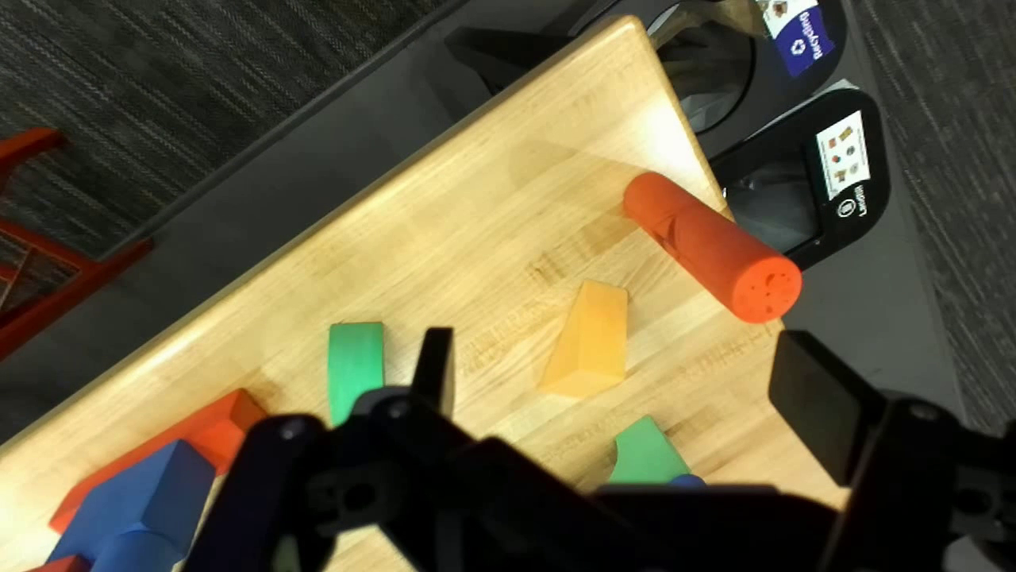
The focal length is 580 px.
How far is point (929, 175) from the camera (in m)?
1.798
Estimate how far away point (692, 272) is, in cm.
32.5
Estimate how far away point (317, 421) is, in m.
0.108
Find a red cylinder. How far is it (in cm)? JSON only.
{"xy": [752, 279], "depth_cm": 28.1}
